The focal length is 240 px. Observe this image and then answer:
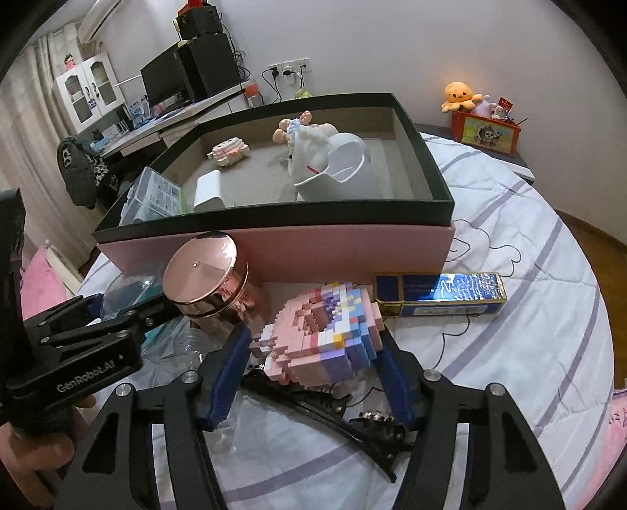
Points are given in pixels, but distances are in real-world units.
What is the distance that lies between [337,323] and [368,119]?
266 mm

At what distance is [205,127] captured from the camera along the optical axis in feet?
0.946

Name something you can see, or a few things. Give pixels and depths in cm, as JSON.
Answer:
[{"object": "rose-gold lid", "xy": [207, 274], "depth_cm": 10.4}, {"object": "black hair clip", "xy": [325, 416], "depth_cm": 9.4}]

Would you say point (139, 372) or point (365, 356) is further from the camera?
point (139, 372)

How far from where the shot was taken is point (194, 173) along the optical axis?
0.953ft

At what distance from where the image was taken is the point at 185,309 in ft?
0.328

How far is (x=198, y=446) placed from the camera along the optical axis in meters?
0.046

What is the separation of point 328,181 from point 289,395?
106 millimetres

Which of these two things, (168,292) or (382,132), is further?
(382,132)

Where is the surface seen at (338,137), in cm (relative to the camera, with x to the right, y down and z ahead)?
(2.4, -10.5, 17.3)

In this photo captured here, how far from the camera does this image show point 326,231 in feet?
0.365

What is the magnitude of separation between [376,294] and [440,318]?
0.040m

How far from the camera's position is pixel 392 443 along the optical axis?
3.06 inches

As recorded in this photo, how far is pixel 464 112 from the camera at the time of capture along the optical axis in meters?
0.710

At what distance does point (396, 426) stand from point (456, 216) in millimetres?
150

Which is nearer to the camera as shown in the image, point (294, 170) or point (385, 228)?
point (385, 228)

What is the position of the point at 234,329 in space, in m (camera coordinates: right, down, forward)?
(-0.035, 0.028, 0.107)

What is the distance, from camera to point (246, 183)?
0.773 feet
